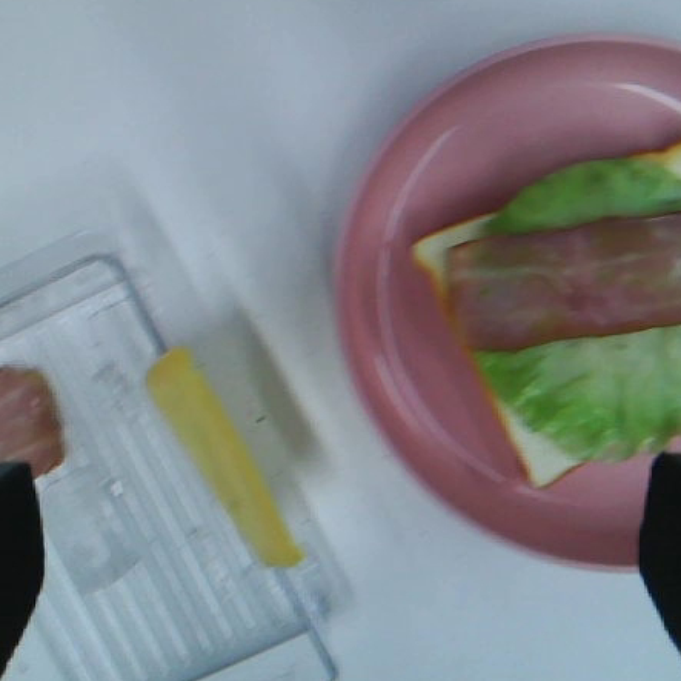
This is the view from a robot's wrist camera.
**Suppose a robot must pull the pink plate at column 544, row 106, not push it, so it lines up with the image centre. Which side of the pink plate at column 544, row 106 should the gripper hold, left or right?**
Left.

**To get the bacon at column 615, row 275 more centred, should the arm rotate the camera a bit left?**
No.

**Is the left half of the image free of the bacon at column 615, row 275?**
Yes.

